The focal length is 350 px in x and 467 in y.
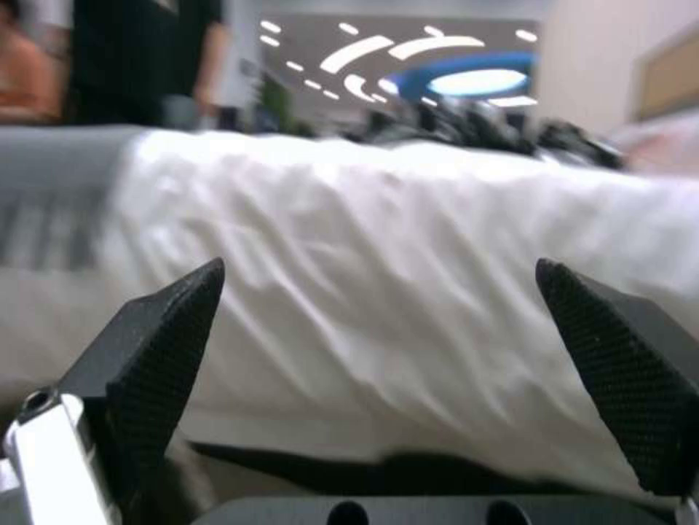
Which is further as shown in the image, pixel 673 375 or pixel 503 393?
pixel 503 393

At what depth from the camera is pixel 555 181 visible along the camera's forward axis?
1.034 ft

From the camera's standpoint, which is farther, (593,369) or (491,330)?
(491,330)

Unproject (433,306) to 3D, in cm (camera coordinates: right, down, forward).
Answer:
(7.6, 3.2, 32.5)

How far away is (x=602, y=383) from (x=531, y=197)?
0.251 metres

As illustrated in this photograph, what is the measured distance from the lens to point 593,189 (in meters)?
0.309

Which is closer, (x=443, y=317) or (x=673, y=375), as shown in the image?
(x=673, y=375)

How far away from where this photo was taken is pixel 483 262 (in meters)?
0.316

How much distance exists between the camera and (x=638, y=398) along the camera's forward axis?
8.0 centimetres

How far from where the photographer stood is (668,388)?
72mm

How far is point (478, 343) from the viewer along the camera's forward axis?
1.035 feet

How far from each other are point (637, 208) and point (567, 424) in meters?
0.152

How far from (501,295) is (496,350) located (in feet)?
0.120

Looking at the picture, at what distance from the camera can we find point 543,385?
304mm

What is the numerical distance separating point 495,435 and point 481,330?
0.241ft

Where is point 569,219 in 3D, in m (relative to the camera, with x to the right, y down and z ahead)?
(0.191, -0.027, 0.306)

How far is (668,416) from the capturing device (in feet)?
0.238

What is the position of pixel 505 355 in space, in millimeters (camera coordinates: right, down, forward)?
(136, 62, 309)

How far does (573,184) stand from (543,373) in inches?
5.06

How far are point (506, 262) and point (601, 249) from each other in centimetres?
7.8

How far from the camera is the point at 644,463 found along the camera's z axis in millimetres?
79
